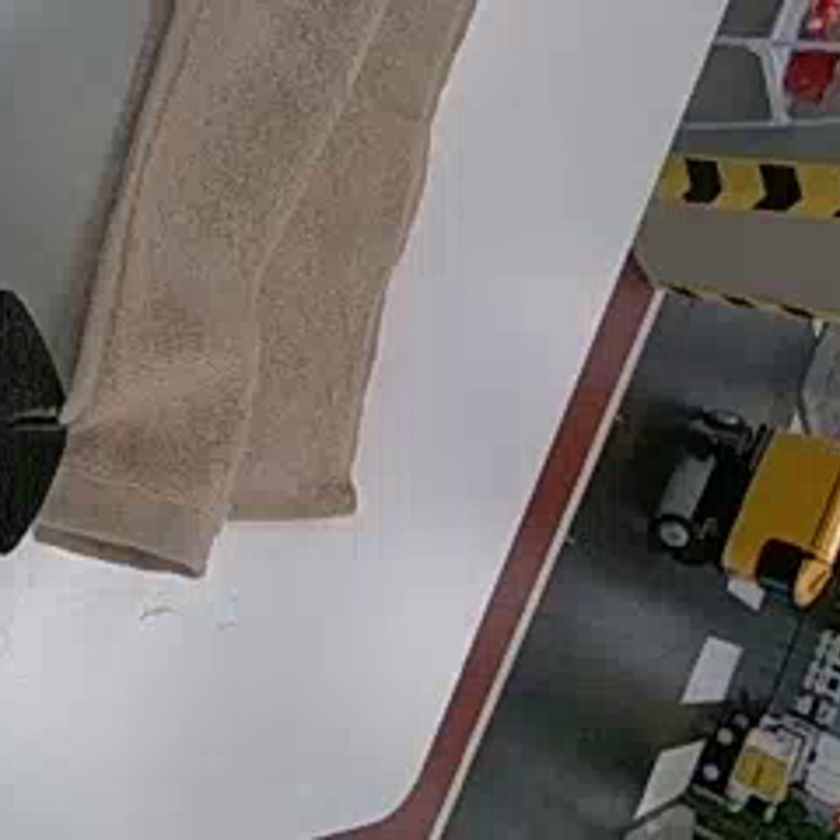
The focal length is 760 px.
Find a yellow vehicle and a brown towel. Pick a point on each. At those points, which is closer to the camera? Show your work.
Yellow vehicle: pixel (768, 488), depth ≈ 351.4 cm
Brown towel: pixel (267, 197), depth ≈ 30.3 cm
Comparison: 30.3 < 351.4
Closer: brown towel
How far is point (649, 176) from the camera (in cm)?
57.0
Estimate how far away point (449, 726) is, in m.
2.73
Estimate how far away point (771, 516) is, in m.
3.47
